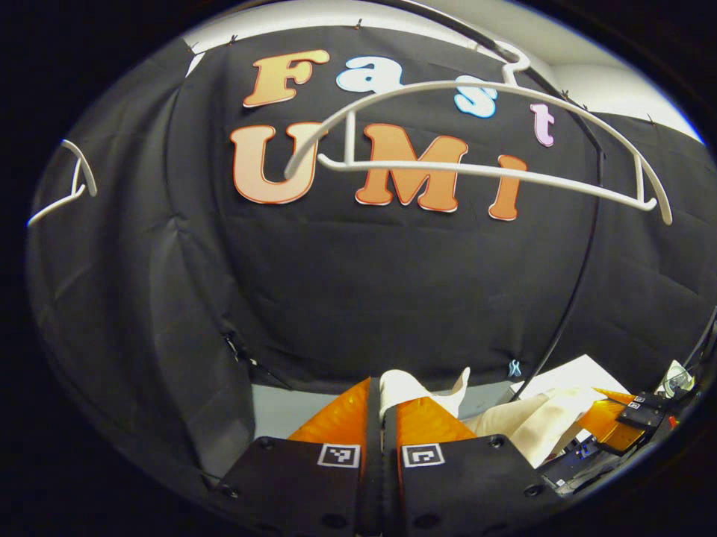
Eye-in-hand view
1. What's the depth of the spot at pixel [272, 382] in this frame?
I'd say 115.9 cm.
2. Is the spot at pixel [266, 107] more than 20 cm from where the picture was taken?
Yes.
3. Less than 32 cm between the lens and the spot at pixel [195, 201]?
No.
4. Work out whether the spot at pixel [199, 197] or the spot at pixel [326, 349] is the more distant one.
I think the spot at pixel [326, 349].
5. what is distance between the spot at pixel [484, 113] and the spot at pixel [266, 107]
~78.5 cm
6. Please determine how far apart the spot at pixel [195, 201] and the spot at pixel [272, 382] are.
They're about 112.0 cm apart.
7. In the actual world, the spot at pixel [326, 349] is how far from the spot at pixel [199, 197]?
About 90.4 cm apart.
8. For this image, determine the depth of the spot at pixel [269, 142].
63.9 cm from the camera.
